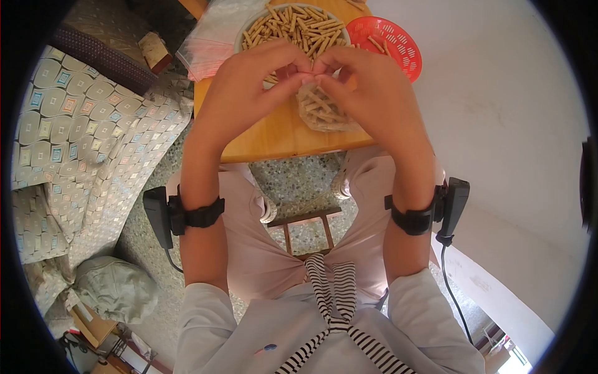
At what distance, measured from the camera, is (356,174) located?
376 mm

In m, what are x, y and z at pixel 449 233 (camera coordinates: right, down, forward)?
(0.182, 0.059, 0.183)

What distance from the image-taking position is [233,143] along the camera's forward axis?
34.5 cm

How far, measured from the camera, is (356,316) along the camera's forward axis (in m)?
0.228

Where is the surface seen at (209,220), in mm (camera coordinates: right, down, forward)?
(-110, 41, 201)

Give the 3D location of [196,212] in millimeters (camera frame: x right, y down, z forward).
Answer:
(-120, 30, 189)

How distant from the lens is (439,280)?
3.143 feet

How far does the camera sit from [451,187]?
0.169 meters

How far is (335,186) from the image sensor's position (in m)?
0.709

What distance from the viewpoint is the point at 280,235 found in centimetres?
83.0

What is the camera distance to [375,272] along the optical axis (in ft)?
1.094

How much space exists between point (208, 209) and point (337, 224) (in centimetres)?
69.8

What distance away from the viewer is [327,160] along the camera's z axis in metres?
0.785

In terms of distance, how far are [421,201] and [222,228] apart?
253 millimetres

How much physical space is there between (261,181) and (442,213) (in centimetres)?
70.7

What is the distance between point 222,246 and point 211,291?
0.069 meters
